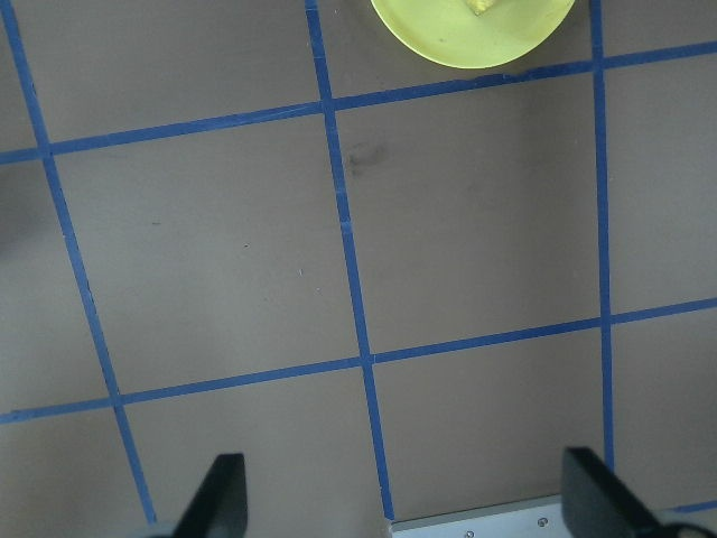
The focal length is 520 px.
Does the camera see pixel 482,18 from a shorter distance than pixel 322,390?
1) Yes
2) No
1) Yes
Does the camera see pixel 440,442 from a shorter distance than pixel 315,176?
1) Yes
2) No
2) No
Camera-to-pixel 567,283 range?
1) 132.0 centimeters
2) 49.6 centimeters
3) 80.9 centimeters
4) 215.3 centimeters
2) 49.6 centimeters
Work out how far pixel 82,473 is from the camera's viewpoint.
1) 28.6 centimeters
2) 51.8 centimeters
2) 51.8 centimeters
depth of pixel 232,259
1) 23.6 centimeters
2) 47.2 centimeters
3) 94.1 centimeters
2) 47.2 centimeters
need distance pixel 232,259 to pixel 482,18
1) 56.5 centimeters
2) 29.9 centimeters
2) 29.9 centimeters
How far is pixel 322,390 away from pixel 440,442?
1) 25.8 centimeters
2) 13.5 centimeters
2) 13.5 centimeters
